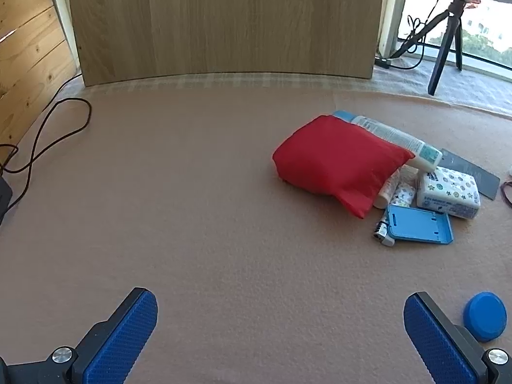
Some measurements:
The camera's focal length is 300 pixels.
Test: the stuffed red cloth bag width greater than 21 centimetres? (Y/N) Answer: N
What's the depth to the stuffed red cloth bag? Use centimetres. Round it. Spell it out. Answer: twenty-nine centimetres
